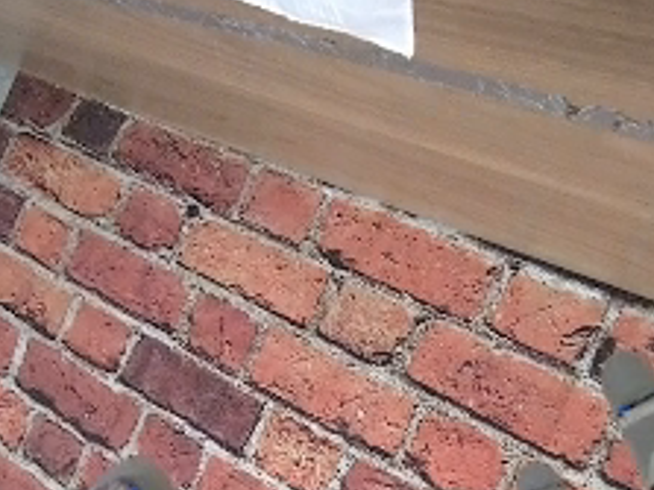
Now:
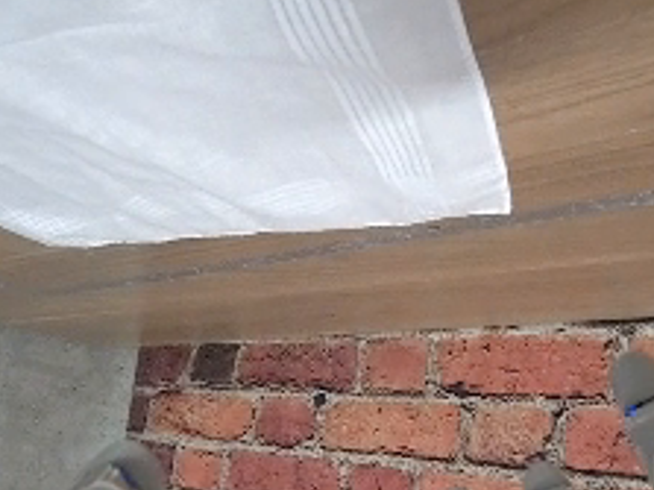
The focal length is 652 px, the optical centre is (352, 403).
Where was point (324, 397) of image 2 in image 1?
[196, 210]
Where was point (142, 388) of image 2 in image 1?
[7, 121]
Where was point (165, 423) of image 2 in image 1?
[21, 170]
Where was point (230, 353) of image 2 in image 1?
[114, 121]
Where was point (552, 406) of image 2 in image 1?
[417, 311]
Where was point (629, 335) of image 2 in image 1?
[513, 270]
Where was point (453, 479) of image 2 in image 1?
[297, 347]
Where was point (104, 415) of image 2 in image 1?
out of view
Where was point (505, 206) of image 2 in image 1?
[407, 46]
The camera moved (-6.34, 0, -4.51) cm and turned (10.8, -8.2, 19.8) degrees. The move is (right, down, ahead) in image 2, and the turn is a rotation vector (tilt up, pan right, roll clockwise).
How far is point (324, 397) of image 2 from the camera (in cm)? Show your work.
Same point in image 1: (196, 210)
Lens distortion: small, but non-square pixels can throw off triangulation
Estimated depth ~ 81.0 cm
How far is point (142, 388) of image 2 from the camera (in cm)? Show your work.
Same point in image 1: (7, 121)
Lens distortion: small, but non-square pixels can throw off triangulation
Estimated depth ~ 99.7 cm
